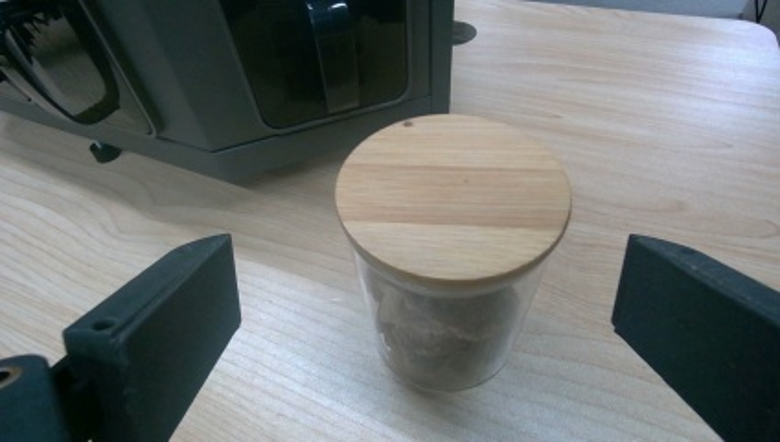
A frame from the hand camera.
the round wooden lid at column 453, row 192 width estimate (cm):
5.8
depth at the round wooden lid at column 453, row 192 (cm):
10.4
